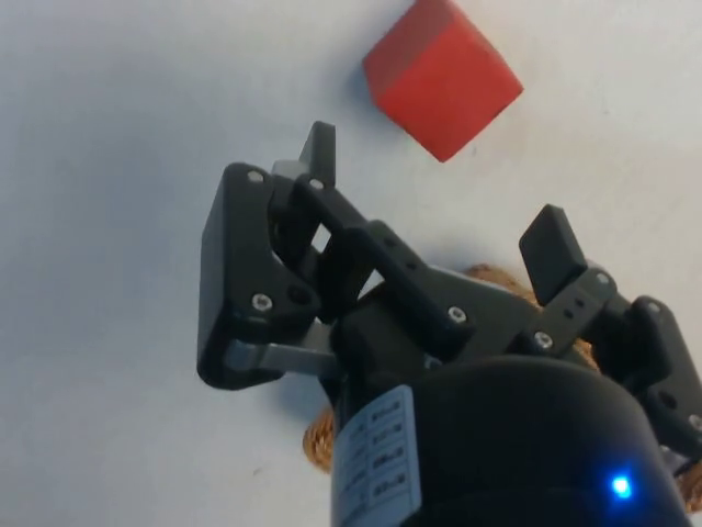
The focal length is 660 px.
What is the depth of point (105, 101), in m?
0.339
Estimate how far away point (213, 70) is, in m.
0.334
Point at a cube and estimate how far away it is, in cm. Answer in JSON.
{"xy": [440, 76], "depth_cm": 29.2}
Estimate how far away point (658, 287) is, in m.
0.450
